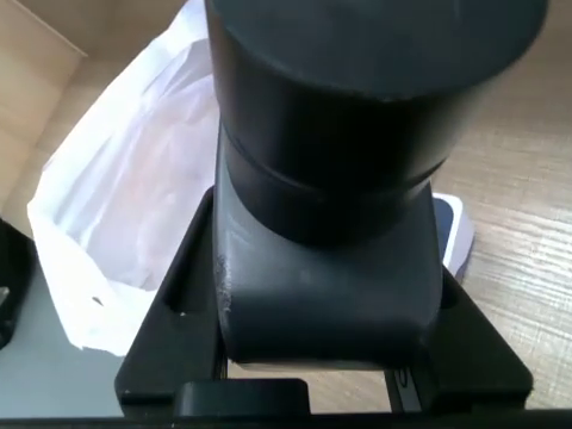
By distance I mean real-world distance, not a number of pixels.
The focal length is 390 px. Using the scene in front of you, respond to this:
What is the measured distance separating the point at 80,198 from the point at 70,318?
0.424 feet

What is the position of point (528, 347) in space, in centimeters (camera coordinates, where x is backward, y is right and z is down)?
(-26.6, 15.8, 8.7)

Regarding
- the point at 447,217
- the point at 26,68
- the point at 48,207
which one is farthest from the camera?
the point at 26,68

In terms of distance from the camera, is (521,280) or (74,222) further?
(74,222)

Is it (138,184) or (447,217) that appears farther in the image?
(138,184)

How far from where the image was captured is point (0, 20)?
22.71 inches

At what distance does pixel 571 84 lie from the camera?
299 millimetres

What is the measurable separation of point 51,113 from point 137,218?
38.1 centimetres

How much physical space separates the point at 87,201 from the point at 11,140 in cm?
38.4

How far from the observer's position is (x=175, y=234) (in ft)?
1.457

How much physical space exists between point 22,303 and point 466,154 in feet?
6.092

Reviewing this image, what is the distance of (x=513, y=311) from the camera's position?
276 mm

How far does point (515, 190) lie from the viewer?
0.975ft

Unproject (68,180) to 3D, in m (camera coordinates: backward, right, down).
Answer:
(-0.375, -0.218, -0.034)

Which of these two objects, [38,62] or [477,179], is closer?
[477,179]

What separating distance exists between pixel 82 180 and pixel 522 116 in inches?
15.68

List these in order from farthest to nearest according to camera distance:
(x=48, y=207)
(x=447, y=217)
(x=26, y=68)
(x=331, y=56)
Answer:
1. (x=26, y=68)
2. (x=48, y=207)
3. (x=447, y=217)
4. (x=331, y=56)

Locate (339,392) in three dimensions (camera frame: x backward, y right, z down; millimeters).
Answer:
(-308, 41, 139)

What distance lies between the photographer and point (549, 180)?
0.946 feet

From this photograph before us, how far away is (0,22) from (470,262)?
0.731m

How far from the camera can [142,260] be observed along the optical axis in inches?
17.15

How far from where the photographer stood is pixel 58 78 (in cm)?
66.8

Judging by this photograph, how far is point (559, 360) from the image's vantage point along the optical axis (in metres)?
0.258
